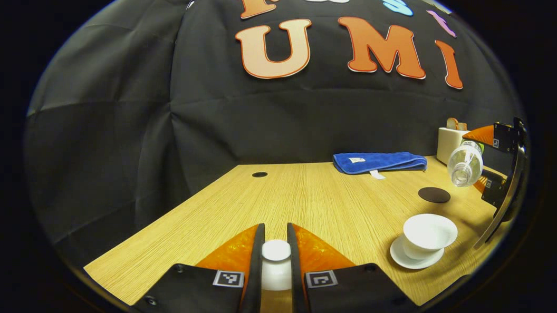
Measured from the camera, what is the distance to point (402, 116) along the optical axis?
0.517m

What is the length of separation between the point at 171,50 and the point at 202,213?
75.7 centimetres

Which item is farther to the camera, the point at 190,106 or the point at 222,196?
the point at 190,106

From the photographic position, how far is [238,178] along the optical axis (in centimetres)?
56.9

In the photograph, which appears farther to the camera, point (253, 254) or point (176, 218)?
point (176, 218)

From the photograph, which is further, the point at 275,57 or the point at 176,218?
the point at 275,57

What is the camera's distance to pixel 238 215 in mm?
324

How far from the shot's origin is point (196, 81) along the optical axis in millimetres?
569

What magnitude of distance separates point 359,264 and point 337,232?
0.296 feet

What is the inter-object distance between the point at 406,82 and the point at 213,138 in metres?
0.827

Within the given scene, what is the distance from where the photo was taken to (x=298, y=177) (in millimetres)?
548

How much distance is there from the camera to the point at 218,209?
35.0cm

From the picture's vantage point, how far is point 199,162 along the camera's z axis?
676mm

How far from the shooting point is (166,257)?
169 mm

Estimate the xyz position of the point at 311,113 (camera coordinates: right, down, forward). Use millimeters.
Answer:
(124, -182, 594)

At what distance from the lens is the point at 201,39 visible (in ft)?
1.634

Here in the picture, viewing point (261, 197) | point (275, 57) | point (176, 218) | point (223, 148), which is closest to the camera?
point (176, 218)

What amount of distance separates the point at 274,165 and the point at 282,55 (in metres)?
0.499

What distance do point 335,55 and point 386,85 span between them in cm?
23.0

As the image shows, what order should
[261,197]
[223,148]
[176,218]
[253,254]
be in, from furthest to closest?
1. [223,148]
2. [261,197]
3. [176,218]
4. [253,254]

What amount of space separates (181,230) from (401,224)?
408 mm

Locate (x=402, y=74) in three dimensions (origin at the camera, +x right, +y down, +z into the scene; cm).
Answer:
(47.9, -35.7, 43.7)

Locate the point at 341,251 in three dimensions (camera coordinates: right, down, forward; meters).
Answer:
(0.093, 0.159, 0.199)
